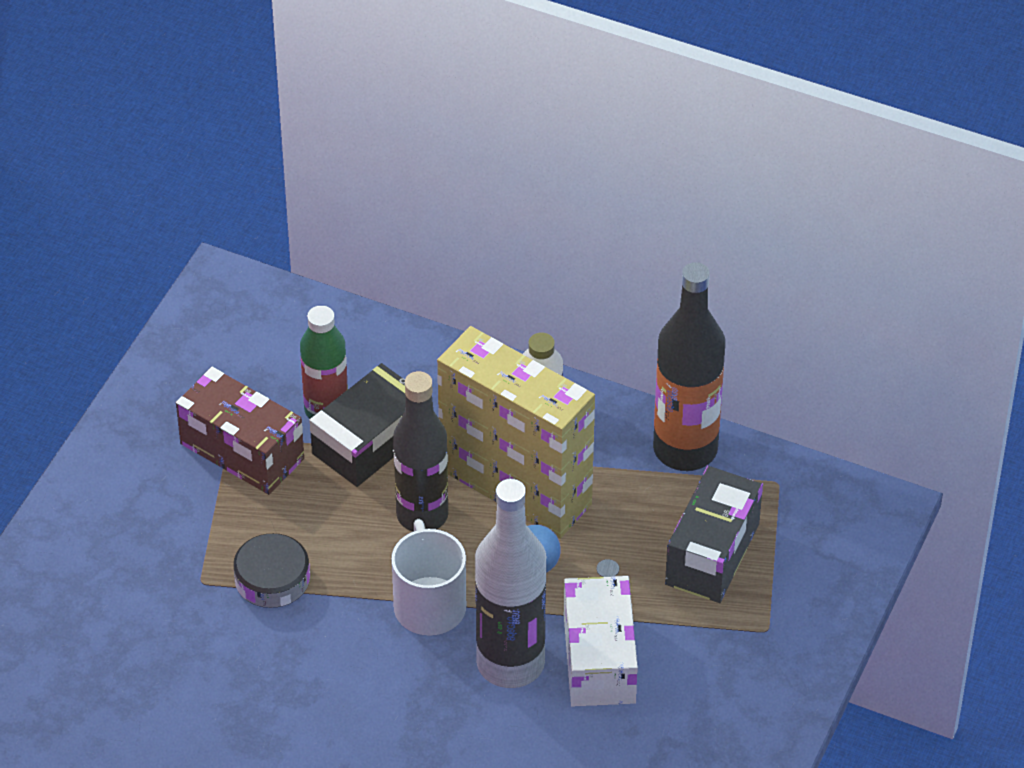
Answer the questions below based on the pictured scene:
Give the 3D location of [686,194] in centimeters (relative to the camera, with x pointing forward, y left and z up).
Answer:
(423.4, -21.0, 22.8)

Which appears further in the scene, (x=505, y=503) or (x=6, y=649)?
(x=6, y=649)

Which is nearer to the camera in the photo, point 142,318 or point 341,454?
point 341,454

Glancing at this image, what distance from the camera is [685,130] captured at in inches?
163.56

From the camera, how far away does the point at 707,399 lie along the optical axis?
156.86 inches

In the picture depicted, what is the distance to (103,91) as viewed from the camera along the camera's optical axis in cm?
561.0

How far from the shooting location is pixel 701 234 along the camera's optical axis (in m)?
4.275

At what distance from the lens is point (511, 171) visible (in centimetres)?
434.0

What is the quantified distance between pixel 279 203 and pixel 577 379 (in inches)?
54.57

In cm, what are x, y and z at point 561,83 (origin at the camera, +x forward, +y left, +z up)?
(418.7, -5.9, 35.8)

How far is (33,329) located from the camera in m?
5.282

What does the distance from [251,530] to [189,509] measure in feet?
0.261

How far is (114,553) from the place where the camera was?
3996mm

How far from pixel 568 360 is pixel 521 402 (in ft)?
2.244

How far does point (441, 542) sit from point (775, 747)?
0.435 metres

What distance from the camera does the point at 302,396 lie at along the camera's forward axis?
163.30 inches
